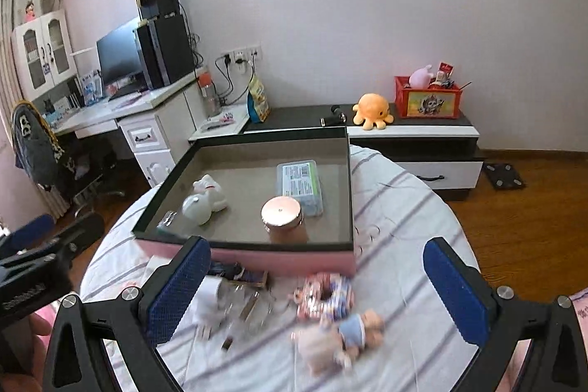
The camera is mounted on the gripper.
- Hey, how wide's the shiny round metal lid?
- Approximately 1.7 inches
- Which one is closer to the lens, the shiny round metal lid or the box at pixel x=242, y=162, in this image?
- The shiny round metal lid
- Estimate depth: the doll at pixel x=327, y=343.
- Approximately 6.8 inches
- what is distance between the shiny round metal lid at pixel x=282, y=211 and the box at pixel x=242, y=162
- Approximately 8.4 inches
